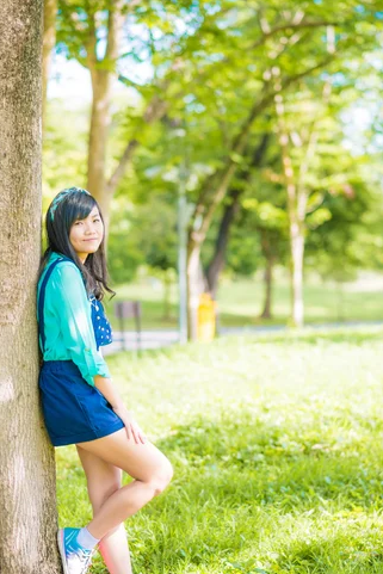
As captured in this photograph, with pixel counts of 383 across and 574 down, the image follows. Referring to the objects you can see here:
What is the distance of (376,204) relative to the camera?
3041 cm

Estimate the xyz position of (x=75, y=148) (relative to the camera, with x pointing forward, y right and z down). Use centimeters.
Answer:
(2171, -329, -393)

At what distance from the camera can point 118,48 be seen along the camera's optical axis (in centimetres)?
926

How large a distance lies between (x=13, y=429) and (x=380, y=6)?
8.68 meters

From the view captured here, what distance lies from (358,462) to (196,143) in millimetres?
12500

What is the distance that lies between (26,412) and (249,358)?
8908 millimetres

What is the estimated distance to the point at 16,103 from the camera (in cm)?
320

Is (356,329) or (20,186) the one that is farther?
(356,329)

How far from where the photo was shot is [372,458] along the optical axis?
617 cm

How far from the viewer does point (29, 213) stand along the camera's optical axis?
10.7 ft

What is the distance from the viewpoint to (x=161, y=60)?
9.62 metres

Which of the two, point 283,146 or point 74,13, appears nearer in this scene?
point 74,13

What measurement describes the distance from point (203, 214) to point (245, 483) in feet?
41.3

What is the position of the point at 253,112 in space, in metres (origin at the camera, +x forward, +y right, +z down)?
(16.90, 1.37, -3.85)

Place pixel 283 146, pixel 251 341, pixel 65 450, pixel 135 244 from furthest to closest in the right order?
pixel 135 244 > pixel 283 146 > pixel 251 341 > pixel 65 450

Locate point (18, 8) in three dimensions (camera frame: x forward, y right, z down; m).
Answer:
(3.23, -0.73, -1.17)

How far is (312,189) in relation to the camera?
894 inches

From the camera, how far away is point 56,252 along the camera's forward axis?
3473 millimetres

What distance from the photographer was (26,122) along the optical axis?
3.24 metres

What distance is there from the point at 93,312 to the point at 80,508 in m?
2.06

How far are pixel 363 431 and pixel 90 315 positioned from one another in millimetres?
4420

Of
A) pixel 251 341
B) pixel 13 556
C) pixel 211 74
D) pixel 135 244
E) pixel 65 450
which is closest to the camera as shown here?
pixel 13 556

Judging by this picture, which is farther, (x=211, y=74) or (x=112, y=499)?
(x=211, y=74)
